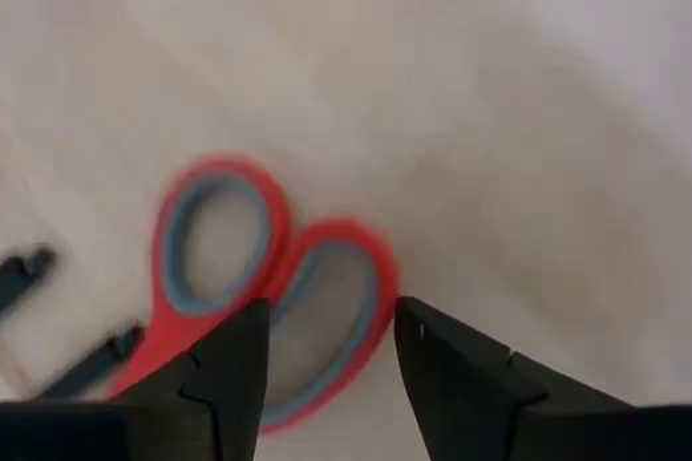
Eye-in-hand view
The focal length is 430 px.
The scissors is located 20 millimeters from the end effector's fingertips.
